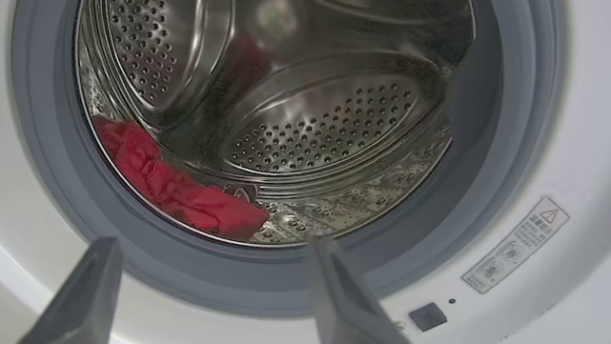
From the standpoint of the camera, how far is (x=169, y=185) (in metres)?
0.50

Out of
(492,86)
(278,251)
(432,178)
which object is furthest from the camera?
(278,251)

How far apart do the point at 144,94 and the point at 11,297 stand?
40.9 cm

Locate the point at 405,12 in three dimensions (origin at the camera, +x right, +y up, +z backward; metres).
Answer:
(0.122, 0.200, -0.645)

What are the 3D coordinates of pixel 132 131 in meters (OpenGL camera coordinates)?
(-0.195, 0.046, -0.511)

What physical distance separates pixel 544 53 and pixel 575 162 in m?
0.08

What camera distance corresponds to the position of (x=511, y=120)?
12.25 inches

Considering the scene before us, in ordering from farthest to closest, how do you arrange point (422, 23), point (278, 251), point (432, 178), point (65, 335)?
point (422, 23) → point (278, 251) → point (432, 178) → point (65, 335)

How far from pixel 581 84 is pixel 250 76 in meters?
0.45

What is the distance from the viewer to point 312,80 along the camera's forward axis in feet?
2.27

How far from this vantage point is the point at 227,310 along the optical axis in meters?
0.38

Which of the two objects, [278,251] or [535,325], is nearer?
[535,325]

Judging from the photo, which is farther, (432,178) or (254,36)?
(254,36)

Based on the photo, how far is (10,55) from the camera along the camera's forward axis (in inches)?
11.29

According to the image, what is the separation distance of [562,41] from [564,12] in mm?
16

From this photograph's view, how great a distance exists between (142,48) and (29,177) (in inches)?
15.18

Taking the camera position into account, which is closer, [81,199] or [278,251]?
[81,199]

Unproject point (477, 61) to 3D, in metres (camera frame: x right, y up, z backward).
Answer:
(0.109, 0.071, -0.336)

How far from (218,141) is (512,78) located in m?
0.50

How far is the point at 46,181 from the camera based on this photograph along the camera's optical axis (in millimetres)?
322

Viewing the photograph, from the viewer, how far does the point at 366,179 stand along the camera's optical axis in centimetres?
72.7

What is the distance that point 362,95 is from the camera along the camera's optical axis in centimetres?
71.0

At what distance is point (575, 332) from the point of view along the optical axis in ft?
1.20
